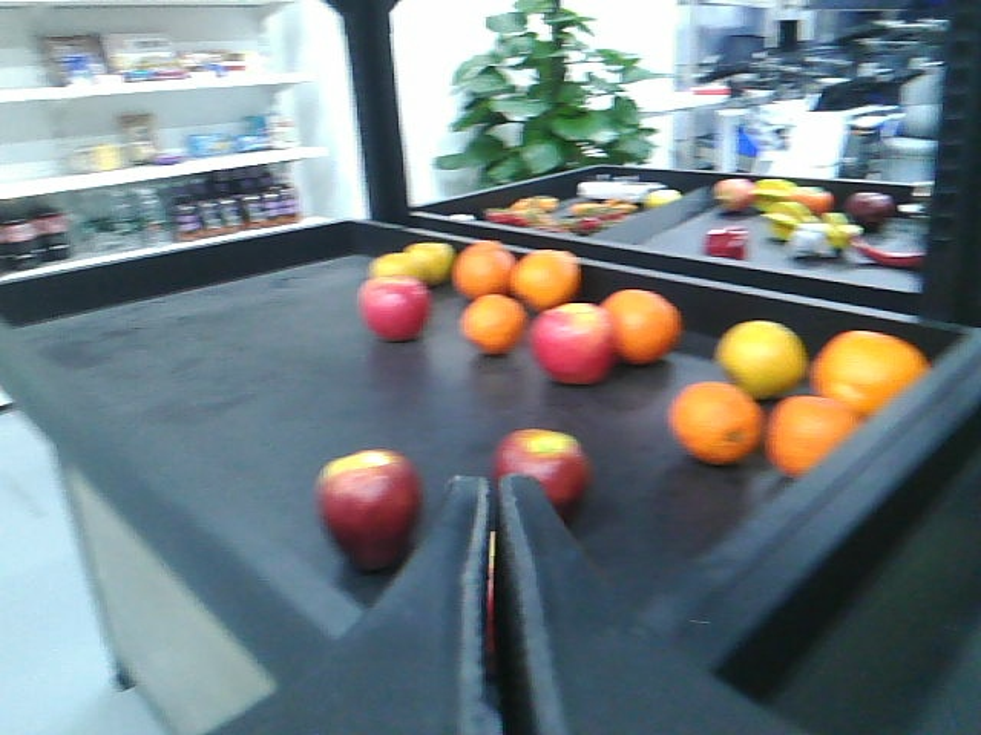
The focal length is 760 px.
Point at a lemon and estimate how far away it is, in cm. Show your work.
Position in the image: (761, 352)
Edges: (732, 326), (793, 386)
Span in the image = √((793 − 732)² + (386 − 326)²) = 86 px
Actual span ≈ 8.8 cm
Distance from the camera = focal length × actual span / span in the image = 760 × 8.8 / 86 = 77.8 cm
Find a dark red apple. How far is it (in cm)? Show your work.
Position in the image: (574, 348)
Edges: (532, 348), (614, 339)
Span in the image = √((614 − 532)² + (348 − 339)²) = 82 px
Actual span ≈ 9.3 cm
Distance from the camera = focal length × actual span / span in the image = 760 × 9.3 / 82 = 86.2 cm
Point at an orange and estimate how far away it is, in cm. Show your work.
Position in the image: (646, 317)
Edges: (634, 290), (657, 358)
Span in the image = √((657 − 634)² + (358 − 290)²) = 72 px
Actual span ≈ 8.7 cm
Distance from the camera = focal length × actual span / span in the image = 760 × 8.7 / 72 = 91.8 cm
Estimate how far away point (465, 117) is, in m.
3.052
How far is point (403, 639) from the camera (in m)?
0.073
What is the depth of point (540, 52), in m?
2.873
